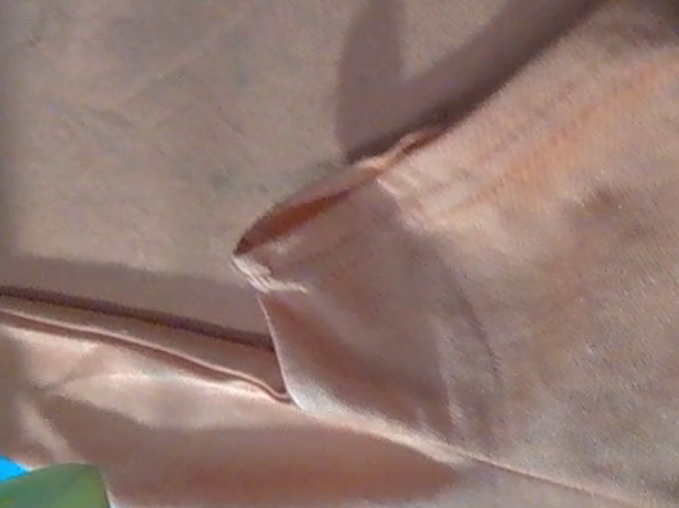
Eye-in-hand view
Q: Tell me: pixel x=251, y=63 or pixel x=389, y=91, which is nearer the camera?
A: Pixel x=389, y=91
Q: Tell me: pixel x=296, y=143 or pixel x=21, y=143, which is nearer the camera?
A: Pixel x=296, y=143
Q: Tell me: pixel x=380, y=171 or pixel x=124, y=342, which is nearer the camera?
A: Pixel x=380, y=171
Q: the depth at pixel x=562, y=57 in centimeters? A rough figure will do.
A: 15 centimeters
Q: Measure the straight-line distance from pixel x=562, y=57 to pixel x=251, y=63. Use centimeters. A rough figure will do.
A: 11 centimeters
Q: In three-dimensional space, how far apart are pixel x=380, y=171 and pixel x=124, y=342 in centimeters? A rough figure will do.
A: 17 centimeters
